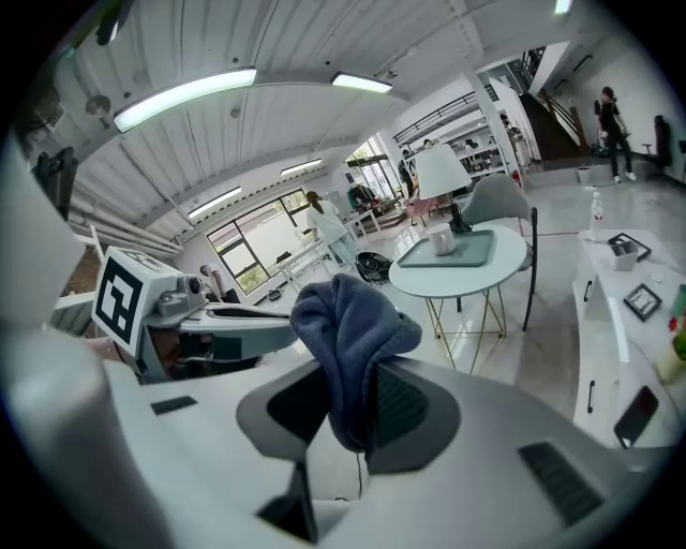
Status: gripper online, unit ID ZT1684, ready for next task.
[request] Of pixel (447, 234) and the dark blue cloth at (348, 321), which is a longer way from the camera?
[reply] Pixel (447, 234) is further away.
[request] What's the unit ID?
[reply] The unit ID is ZT1684.
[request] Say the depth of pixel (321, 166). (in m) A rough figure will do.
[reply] Approximately 4.5 m.
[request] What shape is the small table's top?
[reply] Round.
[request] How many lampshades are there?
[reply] There is one lampshade.
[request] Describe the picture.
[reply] A gripper holds a dark blue cloth in a bright, white room with a small table, a chair, a cabinet and a few people in the background.
